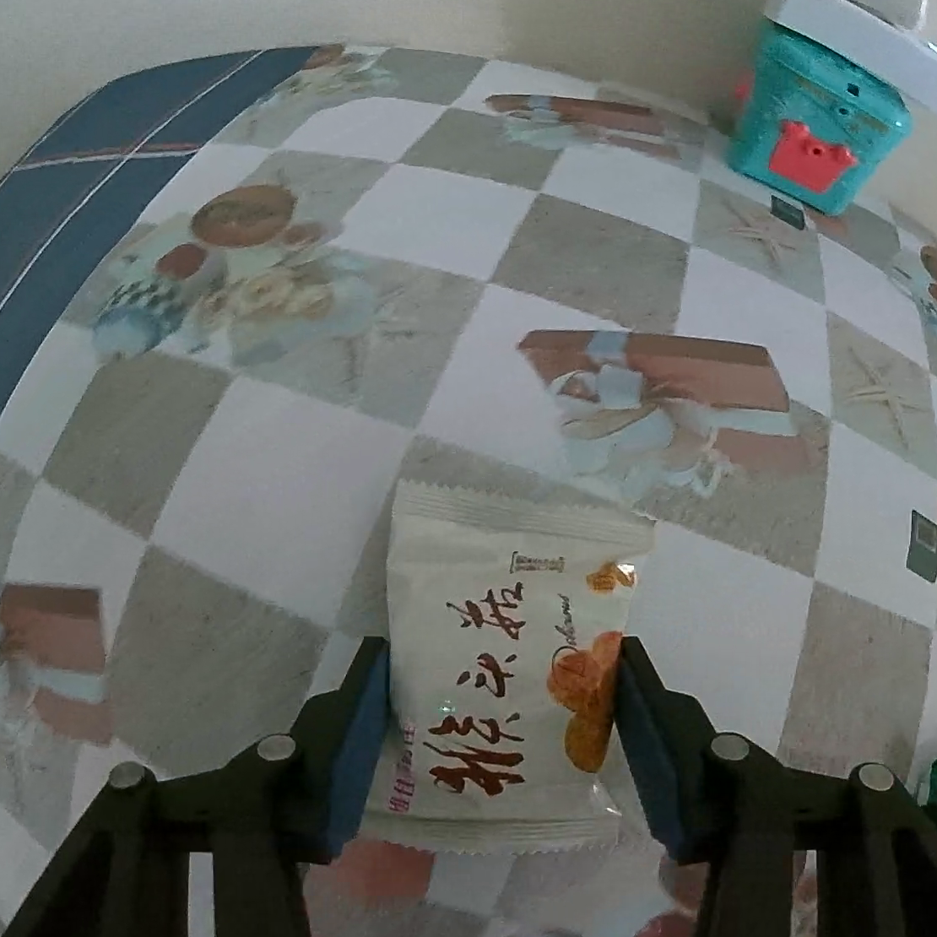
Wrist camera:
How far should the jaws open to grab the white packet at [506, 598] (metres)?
Something like 0.048 m.
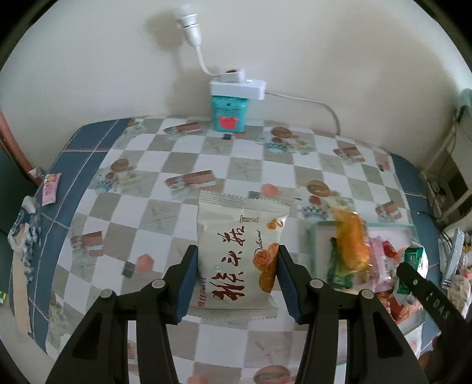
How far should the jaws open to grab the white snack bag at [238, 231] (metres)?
Something like 0.049 m.
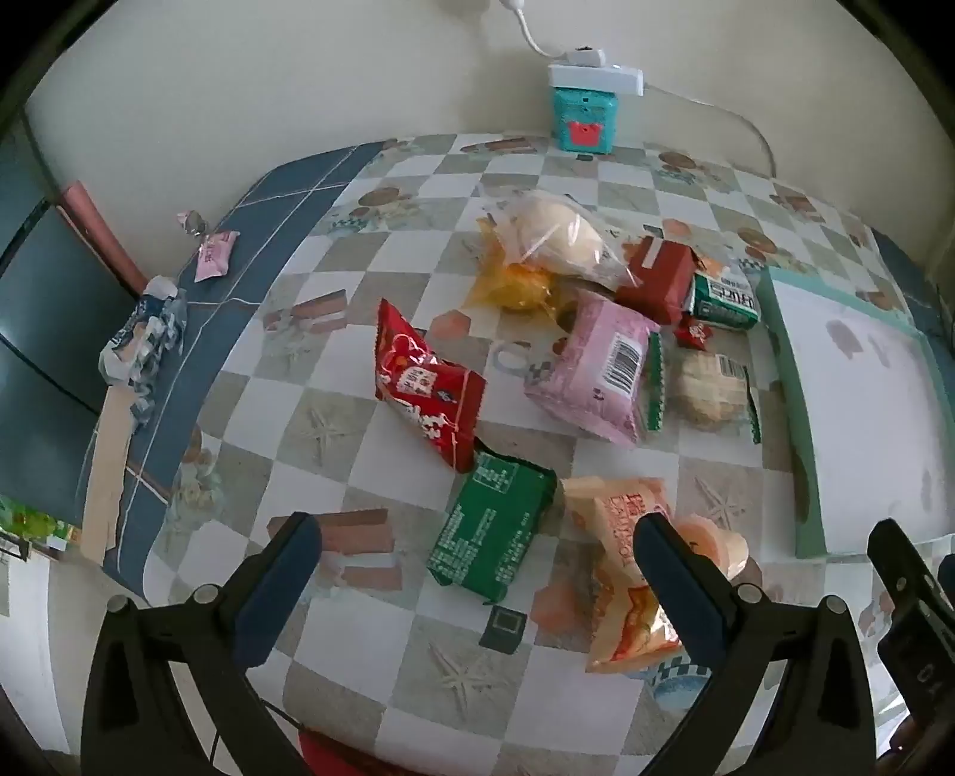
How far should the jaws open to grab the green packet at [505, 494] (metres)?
Something like 0.041 m.
